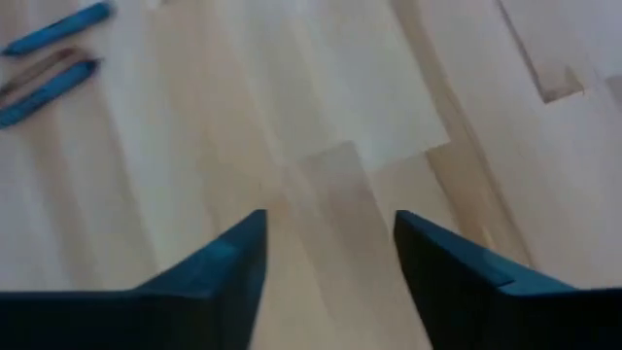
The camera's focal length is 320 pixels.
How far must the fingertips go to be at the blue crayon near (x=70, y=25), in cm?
23.0 cm
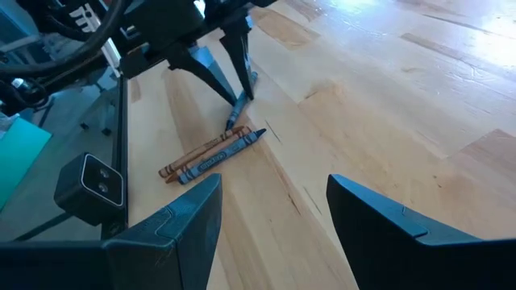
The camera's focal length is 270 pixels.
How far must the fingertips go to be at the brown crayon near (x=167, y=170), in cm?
17.5 cm
